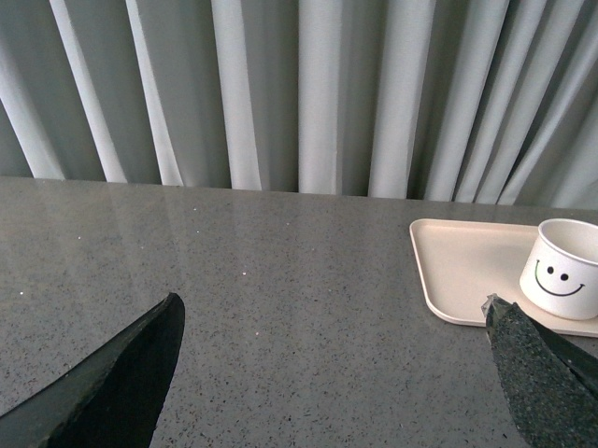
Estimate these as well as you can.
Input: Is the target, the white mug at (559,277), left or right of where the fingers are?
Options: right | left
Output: right
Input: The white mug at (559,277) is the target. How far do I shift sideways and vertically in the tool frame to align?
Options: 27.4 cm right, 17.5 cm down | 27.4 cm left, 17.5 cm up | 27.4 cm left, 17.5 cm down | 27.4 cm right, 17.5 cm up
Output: 27.4 cm right, 17.5 cm down
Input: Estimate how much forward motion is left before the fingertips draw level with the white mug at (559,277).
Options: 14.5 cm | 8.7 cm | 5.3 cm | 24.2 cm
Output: 24.2 cm
